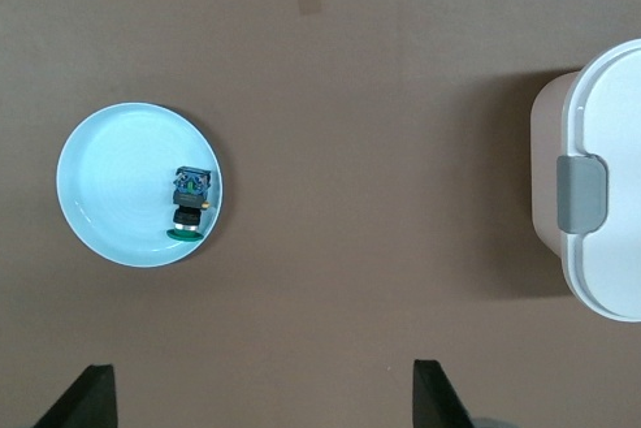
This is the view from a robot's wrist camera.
Operator: What's the actual width across the blue plate?
Robot: around 7 inches
